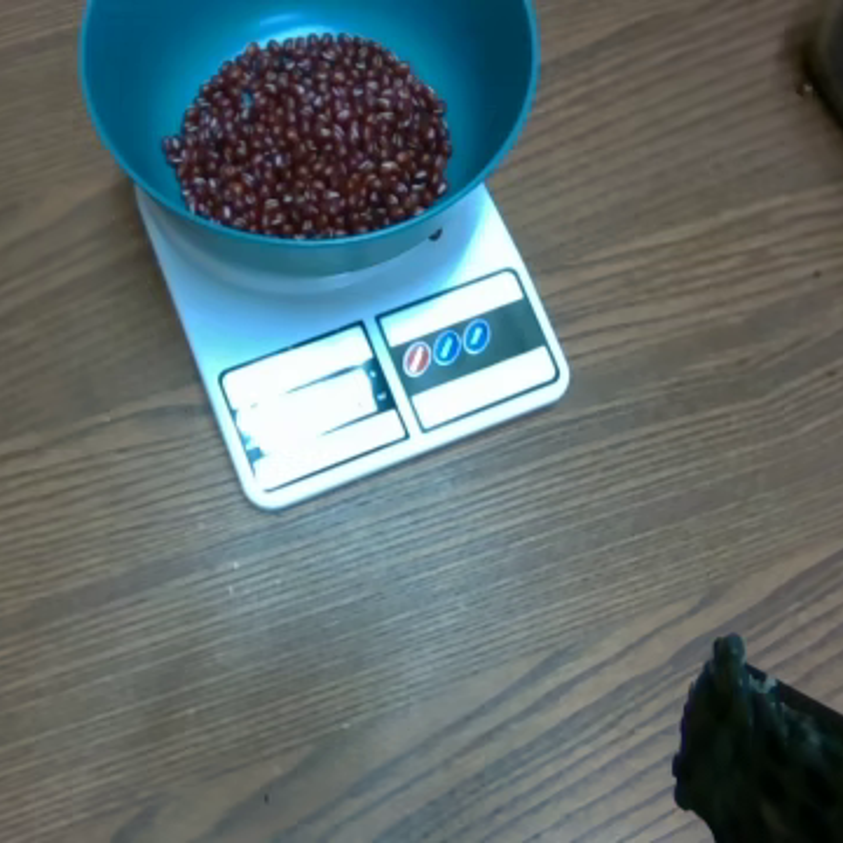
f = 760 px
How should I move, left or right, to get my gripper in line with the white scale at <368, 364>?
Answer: Right.
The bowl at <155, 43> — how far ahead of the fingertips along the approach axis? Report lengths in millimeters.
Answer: 276 mm.
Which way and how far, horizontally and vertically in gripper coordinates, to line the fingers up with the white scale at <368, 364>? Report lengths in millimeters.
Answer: Right by 13 mm, down by 50 mm.
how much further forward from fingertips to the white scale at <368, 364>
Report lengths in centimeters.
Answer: 23.7 cm.
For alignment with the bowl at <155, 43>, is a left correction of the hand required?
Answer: Yes.
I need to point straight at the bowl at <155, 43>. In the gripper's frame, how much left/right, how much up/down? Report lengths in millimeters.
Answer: Left by 75 mm, up by 76 mm.
